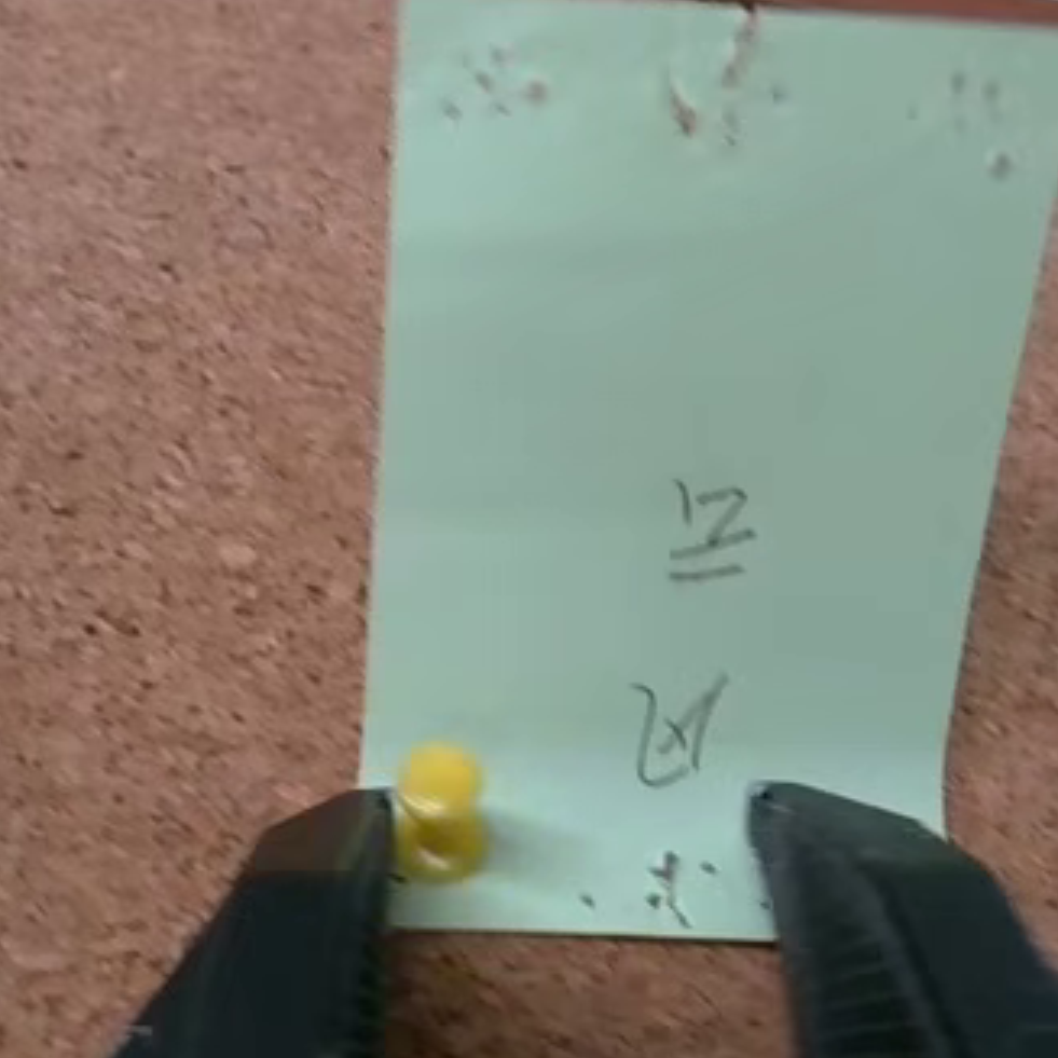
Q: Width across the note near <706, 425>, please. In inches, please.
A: Somewhere near 1.9 in.
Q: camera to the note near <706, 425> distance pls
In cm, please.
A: 9.7 cm.
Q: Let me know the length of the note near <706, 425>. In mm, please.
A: Looks like 71 mm.
